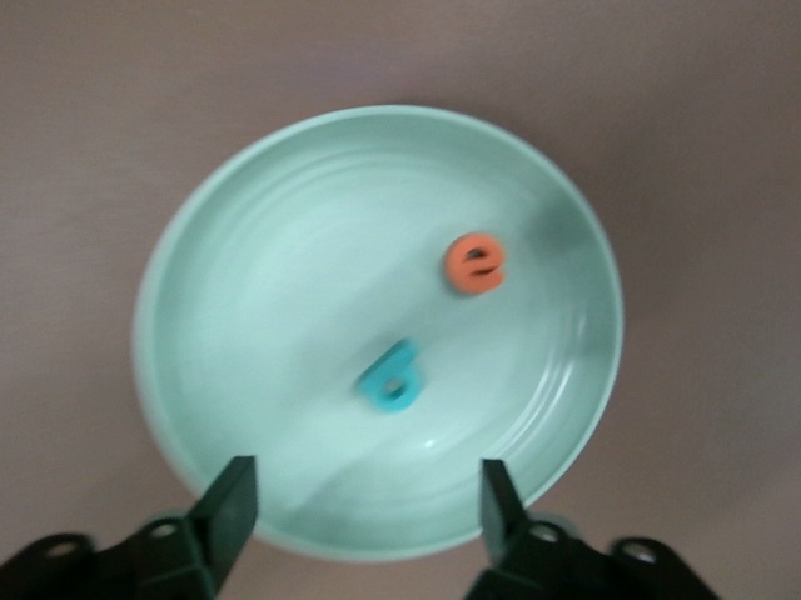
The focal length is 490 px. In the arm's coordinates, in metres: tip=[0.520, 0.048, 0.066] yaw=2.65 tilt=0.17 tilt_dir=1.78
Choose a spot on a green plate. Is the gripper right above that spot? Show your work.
Green plate: at (295, 268)
Where the gripper would land: (364, 398)
Error right in the image ≈ -0.028 m
Error up in the image ≈ 0.062 m
Image right, in the arm's axes = (cos(yaw), sin(yaw)) = (cos(2.65), sin(2.65)) = (-0.882, 0.472)
Image up, in the arm's axes = (-sin(yaw), cos(yaw)) = (-0.472, -0.882)
Move = error right * image right + error up * image up = -0.028 * (-0.882, 0.472) + 0.062 * (-0.472, -0.882) = (-0.005, -0.068) m
Goal = tip + move = (0.520, 0.048) + (-0.005, -0.068) = (0.515, -0.020) m
Length of the move = sqrt((-0.005)^2 + (-0.068)^2) = 0.068 m
Lined up (within 0.02 m)? 0.068 >= 0.02, so no
